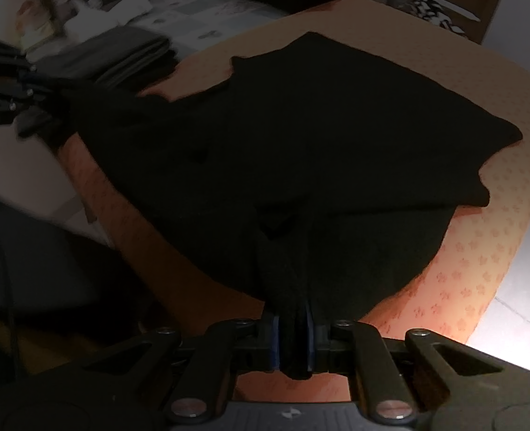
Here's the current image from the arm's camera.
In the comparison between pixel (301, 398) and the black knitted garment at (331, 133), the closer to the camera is pixel (301, 398).
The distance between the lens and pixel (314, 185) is 34.3 centimetres.
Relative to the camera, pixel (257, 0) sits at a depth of 77.0 centimetres.
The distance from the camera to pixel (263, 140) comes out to 38.8 centimetres.
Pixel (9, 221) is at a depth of 25.9 centimetres.
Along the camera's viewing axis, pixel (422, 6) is 103.7 centimetres out.
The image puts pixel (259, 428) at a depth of 5.2 centimetres.
